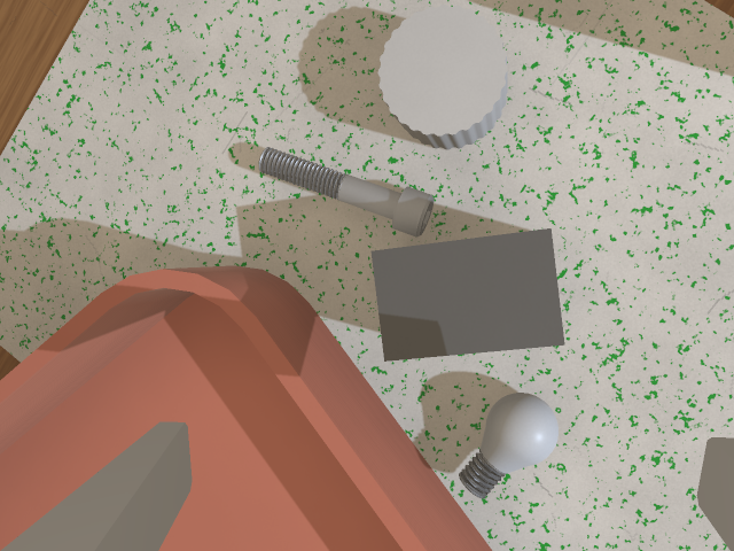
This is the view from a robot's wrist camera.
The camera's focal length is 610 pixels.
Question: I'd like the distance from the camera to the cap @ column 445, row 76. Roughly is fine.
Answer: It's about 19 centimeters away.

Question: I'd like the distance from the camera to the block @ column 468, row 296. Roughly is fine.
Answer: It's about 17 centimeters away.

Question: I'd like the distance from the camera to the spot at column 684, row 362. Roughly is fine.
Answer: It's about 20 centimeters away.

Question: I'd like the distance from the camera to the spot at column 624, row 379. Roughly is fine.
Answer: It's about 20 centimeters away.

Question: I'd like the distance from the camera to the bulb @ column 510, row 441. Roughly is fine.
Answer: It's about 19 centimeters away.

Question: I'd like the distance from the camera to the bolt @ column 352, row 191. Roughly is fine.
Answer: It's about 21 centimeters away.

